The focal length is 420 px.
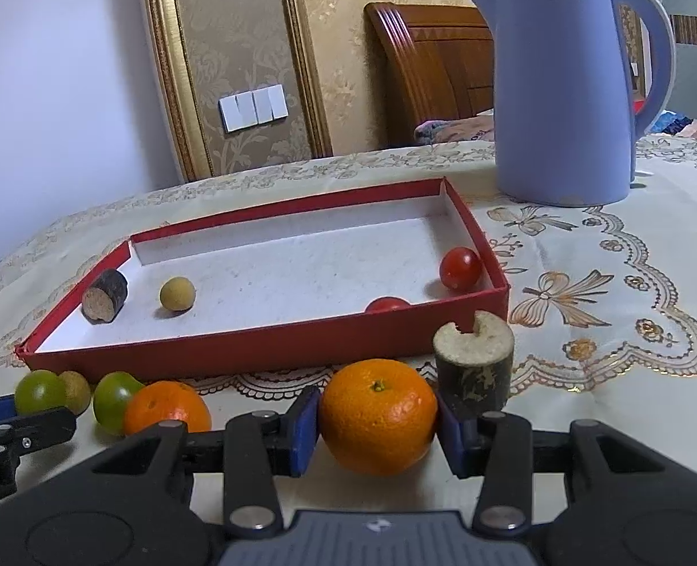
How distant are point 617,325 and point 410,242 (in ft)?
0.567

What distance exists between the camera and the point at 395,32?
3.651ft

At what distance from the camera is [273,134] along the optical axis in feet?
3.503

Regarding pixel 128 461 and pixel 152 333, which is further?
pixel 152 333

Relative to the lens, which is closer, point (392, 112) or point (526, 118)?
point (526, 118)

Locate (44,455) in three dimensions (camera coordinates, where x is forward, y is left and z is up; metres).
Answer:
(0.188, 0.182, -0.099)

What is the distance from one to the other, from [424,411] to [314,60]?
3.740 ft

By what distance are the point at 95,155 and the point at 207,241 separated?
77.9cm

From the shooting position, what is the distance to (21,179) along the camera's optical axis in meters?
0.807

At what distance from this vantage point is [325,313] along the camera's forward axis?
267mm

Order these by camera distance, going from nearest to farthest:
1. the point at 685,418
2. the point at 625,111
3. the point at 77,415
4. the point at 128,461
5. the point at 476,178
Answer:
the point at 128,461 → the point at 685,418 → the point at 77,415 → the point at 625,111 → the point at 476,178

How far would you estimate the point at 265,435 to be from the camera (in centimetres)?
9.5

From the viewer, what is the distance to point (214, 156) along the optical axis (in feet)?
3.292

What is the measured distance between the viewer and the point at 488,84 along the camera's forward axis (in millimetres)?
1317

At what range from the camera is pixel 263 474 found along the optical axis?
71 mm

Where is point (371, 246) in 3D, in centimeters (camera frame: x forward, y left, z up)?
(33.7, -1.8, 2.9)

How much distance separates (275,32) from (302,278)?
945 millimetres

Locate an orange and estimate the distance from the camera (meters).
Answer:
[378,417], 0.116 meters
